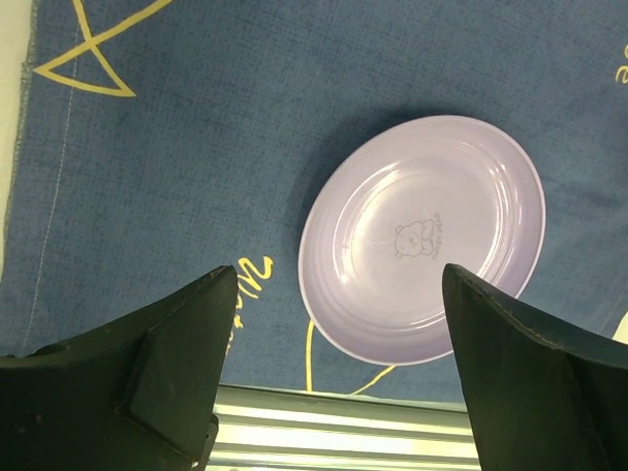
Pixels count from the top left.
[request] Along the line the hand is pointing, how far ahead of the fingertips does the cloth at (193, 117) lie, in mm? Digits only.
[reply] 124
[request] How far forward is the plate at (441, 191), measured from the fingertips along where the gripper points, in mm? Digits only.
[reply] 136
[request] Looking at the image, how far left or right of the fingertips is the cloth at (193, 117), in mm?
[reply] 88 to the left
[request] How far apart sideways are the gripper tips and the plate, and in what direction, in mm?
[reply] 78 to the right
